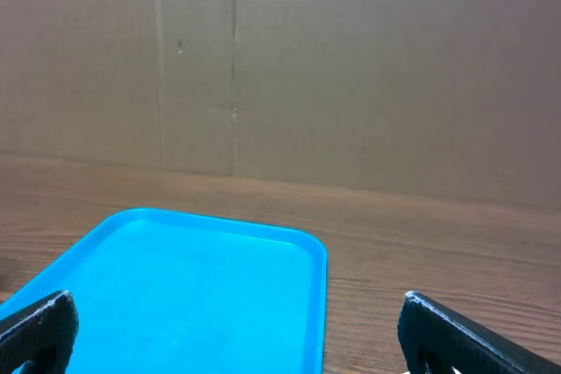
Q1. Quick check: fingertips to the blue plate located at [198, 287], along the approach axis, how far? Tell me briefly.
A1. Close to 217 millimeters.

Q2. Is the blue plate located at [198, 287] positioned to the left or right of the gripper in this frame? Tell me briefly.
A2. For the blue plate located at [198, 287], it's left.

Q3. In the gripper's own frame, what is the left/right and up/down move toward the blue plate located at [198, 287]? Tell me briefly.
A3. Move the gripper 42 millimeters left and 183 millimeters down.

